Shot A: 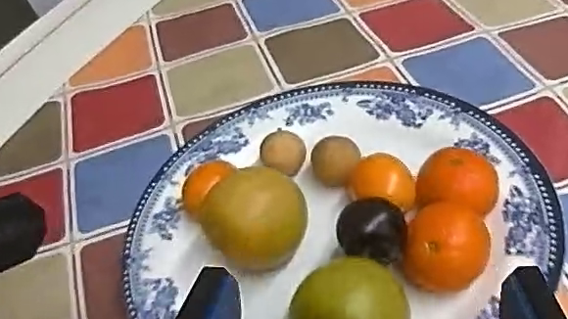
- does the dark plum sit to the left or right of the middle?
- Right.
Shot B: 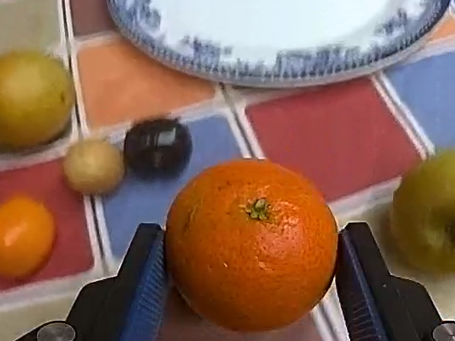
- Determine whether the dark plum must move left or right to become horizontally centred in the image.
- Right.
